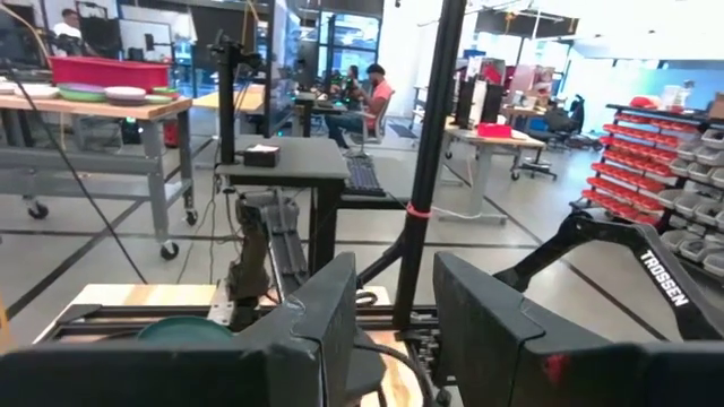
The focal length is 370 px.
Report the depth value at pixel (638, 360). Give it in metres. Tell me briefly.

Somewhere near 0.04 meters.

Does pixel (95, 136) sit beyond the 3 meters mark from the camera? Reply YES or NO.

YES

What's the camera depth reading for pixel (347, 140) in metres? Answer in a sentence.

The depth is 4.53 meters.

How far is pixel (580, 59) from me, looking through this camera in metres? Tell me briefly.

Maybe 5.59 meters.

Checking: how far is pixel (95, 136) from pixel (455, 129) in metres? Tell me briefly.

~3.69 meters

